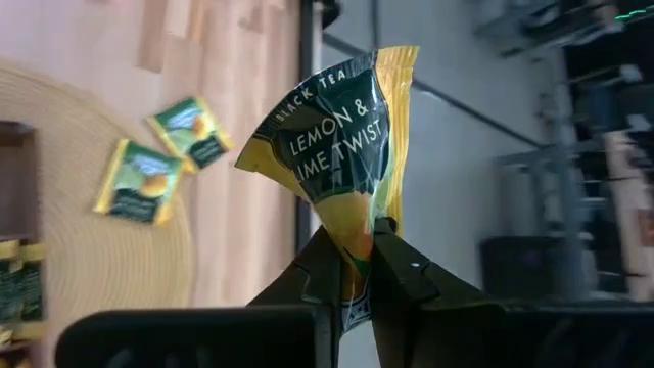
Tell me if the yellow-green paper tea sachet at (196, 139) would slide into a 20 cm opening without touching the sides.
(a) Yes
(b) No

a

